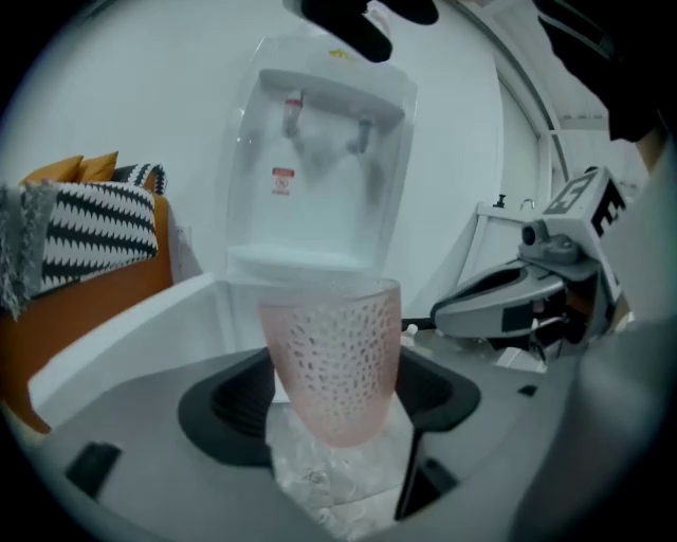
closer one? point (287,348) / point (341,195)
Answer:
In the comparison between point (287,348) and point (341,195), the closer to the camera is point (287,348).
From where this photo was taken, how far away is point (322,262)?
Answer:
The z-distance from the camera to point (322,262) is 25.0 centimeters.
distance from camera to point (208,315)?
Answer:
From the lens, point (208,315) is about 22.3 centimeters away.
